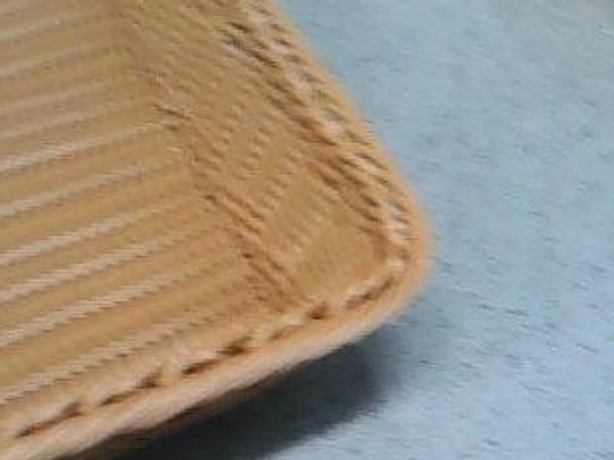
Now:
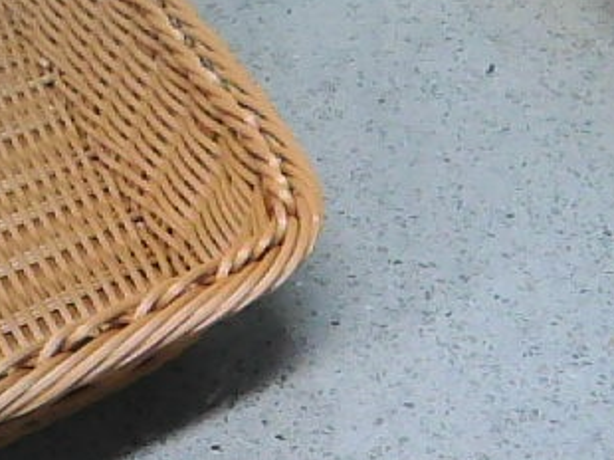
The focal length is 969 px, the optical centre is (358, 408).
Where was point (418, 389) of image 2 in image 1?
[502, 428]
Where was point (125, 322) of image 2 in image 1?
[246, 348]
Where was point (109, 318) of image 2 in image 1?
[231, 343]
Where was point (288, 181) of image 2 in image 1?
[403, 227]
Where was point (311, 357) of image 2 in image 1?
[401, 393]
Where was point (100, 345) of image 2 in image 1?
[221, 368]
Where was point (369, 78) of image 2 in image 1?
[466, 134]
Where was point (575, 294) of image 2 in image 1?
out of view
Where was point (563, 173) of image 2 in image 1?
out of view
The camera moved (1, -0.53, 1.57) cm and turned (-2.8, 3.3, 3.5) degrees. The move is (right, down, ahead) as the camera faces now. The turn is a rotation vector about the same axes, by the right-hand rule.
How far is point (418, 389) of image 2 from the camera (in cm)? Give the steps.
In image 1: (502, 428)
Lens distortion: small
Corrected for the turn = (502, 428) rotated by (2.8, -3.3, -3.5) degrees = (445, 374)
Disparity in x = 445 - 418 = 27 px
Pixels from centre = 445 - 358 = 87 px
Depth = (focal length × move right - pixels from centre × move ahead) / disparity = (969 × 1 - 87 × 1.57) / 27 = (969 - 136.59) / 27 = 832.41 / 27 = 30.8 cm
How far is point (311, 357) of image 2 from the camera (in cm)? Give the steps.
In image 1: (401, 393)
Lens distortion: small
Corrected for the turn = (401, 393) rotated by (2.8, -3.3, -3.5) degrees = (343, 345)
Disparity in x = 343 - 311 = 32 px
Pixels from centre = 343 - 358 = -15 px
Depth = (focal length × move right - pixels from centre × move ahead) / disparity = (969 × 1 - (-15) × 1.57) / 32 = (969 - (-23.55)) / 32 = 992.55 / 32 = 31.0 cm
